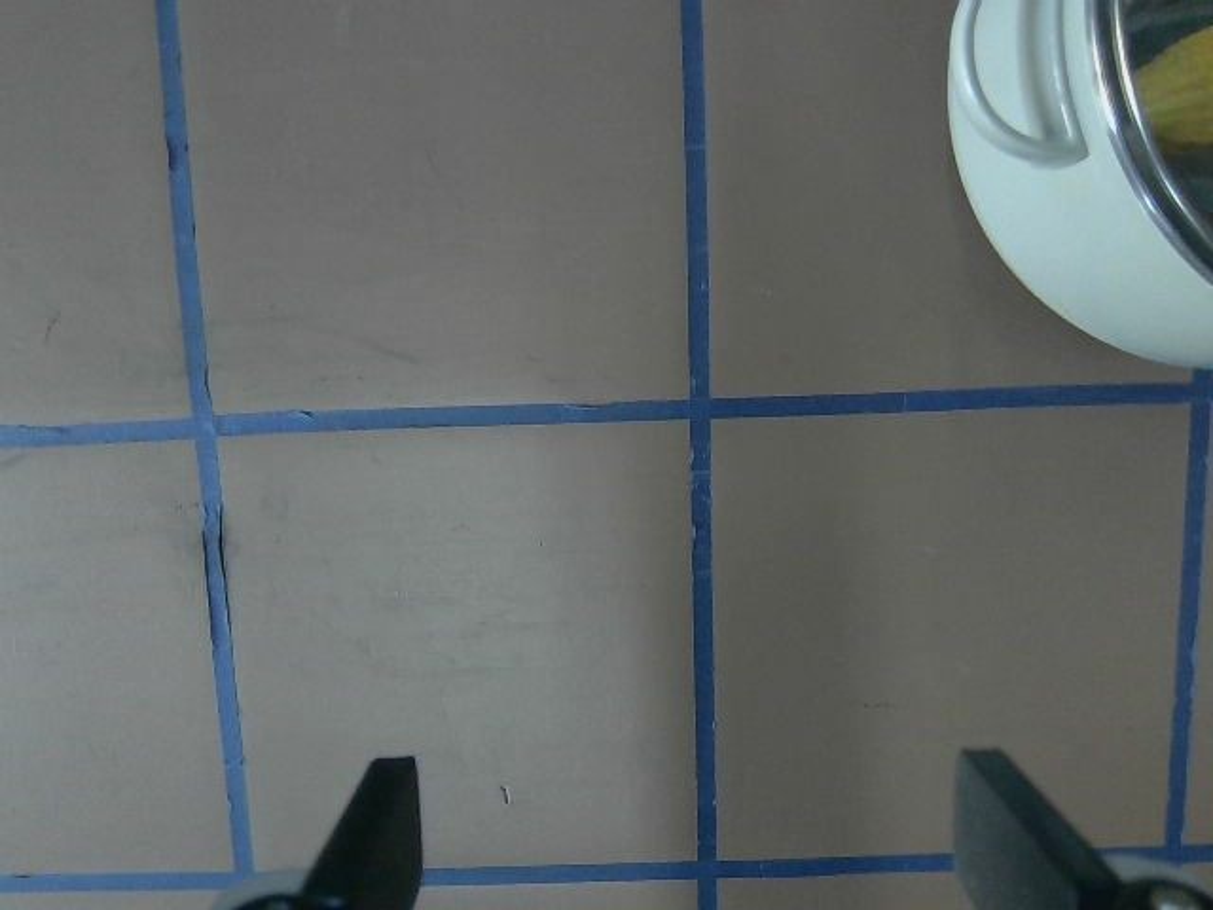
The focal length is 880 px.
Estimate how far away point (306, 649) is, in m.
0.44
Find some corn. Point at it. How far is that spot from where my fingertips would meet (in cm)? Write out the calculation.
Where the fingertips would meet: at (679, 772), depth ≈ 16.0 cm
Corn: at (1177, 80), depth ≈ 31.6 cm
Ahead = object depth - fingertip depth = 31.6 - 16.0 = 15.6 cm
Right of the fingertips ≈ 19.2 cm
Down from the fingertips ≈ -19.4 cm
Total distance = √(ahead² + right² + down²) = √(15.6² + 19.2² + (-19.4)²) = 31.4 cm
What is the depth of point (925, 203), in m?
0.41
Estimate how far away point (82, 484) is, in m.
0.43
